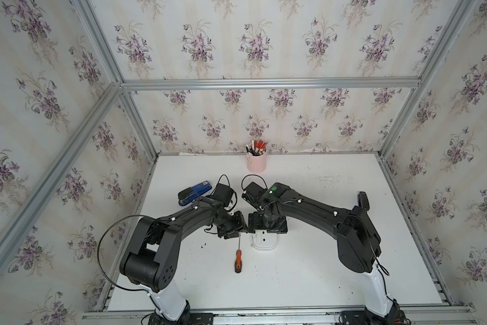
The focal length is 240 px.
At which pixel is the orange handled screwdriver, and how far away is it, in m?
(238, 264), 0.853 m
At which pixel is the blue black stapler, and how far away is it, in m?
(186, 194), 1.018 m
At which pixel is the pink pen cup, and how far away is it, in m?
(257, 164), 1.148 m
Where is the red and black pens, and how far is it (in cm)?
(257, 148), 111.1 cm
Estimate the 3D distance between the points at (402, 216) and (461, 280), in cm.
28.9
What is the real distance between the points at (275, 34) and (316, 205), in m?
0.64
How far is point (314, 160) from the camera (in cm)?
124.8
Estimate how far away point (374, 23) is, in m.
0.83
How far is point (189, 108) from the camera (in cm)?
107.4
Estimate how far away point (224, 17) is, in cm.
81.5
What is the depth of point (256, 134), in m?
1.19
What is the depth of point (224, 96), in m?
1.04
